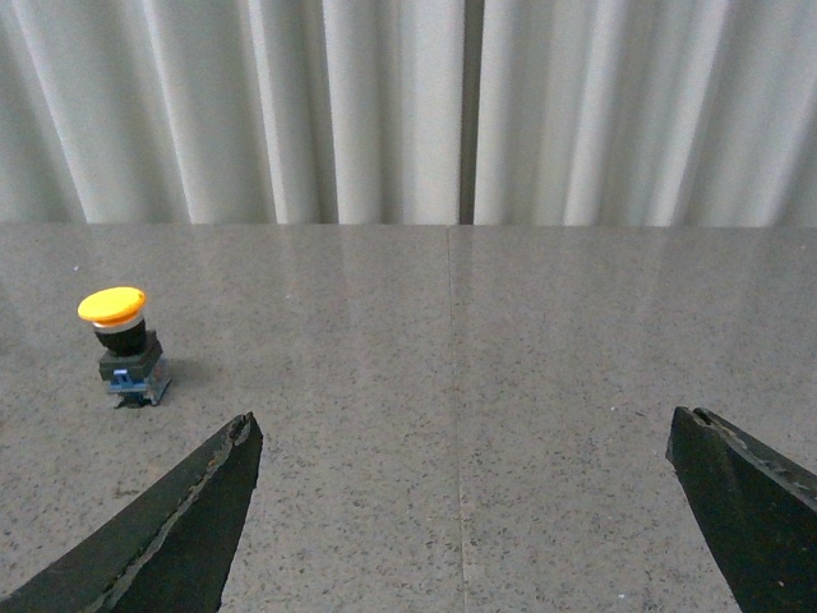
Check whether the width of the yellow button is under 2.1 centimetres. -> nope
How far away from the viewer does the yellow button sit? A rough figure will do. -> About 31 centimetres.
